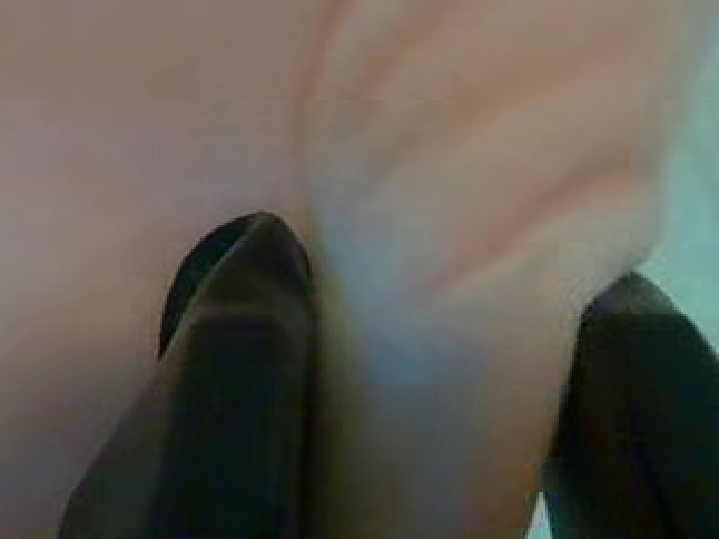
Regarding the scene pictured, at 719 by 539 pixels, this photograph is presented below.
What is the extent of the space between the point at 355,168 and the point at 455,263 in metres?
0.016

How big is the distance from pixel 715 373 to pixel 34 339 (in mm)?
70

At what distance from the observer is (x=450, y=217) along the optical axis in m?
0.083

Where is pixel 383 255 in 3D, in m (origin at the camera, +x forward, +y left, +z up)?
(0.085, -0.002, 0.001)

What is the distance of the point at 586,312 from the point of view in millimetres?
74

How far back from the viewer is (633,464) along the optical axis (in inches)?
2.58

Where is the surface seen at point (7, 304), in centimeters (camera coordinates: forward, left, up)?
(10.0, 3.9, -0.4)

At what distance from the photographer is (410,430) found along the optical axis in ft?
0.249

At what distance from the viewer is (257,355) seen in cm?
6.8

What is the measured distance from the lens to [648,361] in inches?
2.74

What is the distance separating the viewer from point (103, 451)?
2.66 inches

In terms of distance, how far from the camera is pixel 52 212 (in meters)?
0.103

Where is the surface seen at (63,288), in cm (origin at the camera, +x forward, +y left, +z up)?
(10.2, 3.3, -0.2)

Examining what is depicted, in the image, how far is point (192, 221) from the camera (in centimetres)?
10.4
